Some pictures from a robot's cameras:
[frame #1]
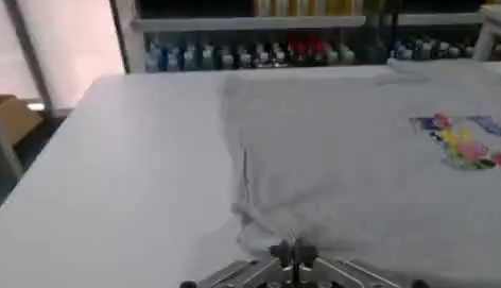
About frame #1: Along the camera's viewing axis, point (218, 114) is 52.3 centimeters out.
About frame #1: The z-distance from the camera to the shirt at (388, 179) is 38.0 centimeters.
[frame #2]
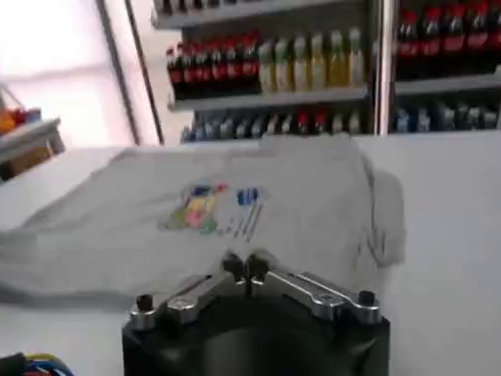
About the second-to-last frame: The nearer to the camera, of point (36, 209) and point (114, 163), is point (36, 209).
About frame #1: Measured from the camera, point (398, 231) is 31.3 centimeters away.
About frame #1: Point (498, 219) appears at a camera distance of 32.1 centimeters.
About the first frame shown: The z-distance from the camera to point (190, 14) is 132.1 centimeters.
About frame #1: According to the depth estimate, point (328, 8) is 136.2 centimeters from the camera.
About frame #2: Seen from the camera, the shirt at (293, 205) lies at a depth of 51.0 centimeters.
